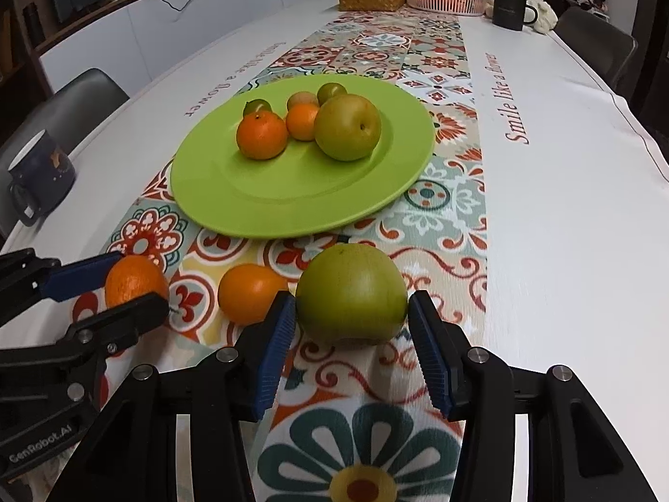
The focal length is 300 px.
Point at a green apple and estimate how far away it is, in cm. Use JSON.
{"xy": [351, 290], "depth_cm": 11.0}
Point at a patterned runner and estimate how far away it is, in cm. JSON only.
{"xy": [354, 436], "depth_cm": 10.8}
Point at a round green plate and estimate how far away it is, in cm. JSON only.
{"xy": [294, 193], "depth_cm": 20.2}
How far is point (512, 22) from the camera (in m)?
0.535
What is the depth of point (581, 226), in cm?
17.3
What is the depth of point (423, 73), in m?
0.336
